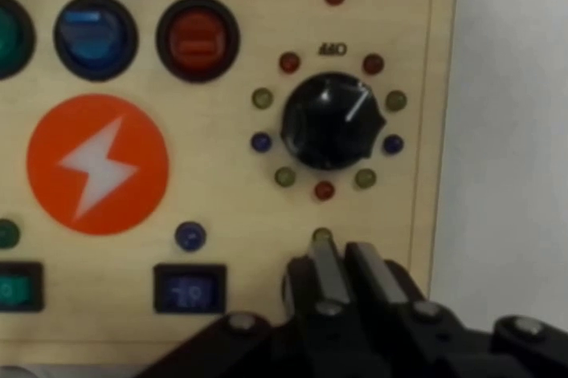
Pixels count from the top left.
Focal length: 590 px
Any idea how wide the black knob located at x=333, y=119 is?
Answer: 1.0 inches wide.
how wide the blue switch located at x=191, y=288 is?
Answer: That'd be about 0.8 inches.
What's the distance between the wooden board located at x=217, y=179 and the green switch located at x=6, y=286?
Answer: 2.7 inches
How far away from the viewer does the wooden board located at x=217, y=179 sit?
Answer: Estimated at 6.5 inches.
